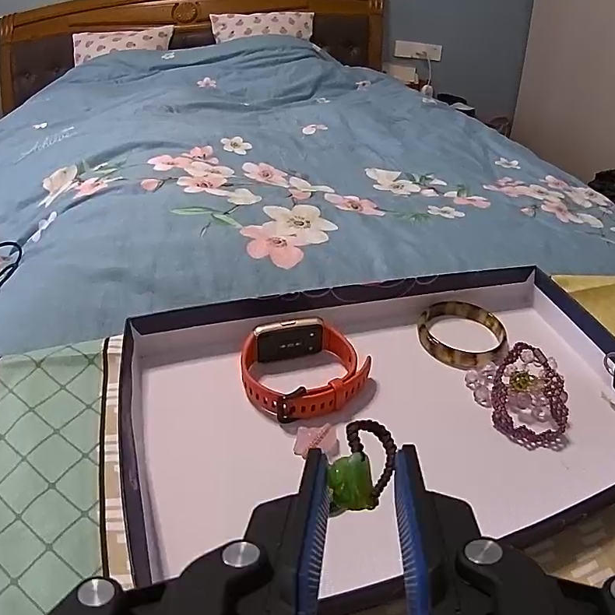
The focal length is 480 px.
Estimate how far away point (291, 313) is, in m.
0.30
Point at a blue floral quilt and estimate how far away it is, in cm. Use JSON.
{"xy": [247, 135], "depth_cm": 88.7}
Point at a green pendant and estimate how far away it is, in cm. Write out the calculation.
Position in the image: (351, 486)
Edge pixels: (346, 457), (355, 510)
Size in the image = sqrt((355 - 346)^2 + (510 - 457)^2) = 54 px
Physical size ≈ 1.4 cm
Distance = focal length * physical size / size in the image = 480 * 1.4 / 54 = 12.4 cm
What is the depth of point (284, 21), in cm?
165.5
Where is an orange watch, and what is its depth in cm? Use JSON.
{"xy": [295, 339], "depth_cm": 28.1}
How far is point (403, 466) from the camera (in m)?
0.11
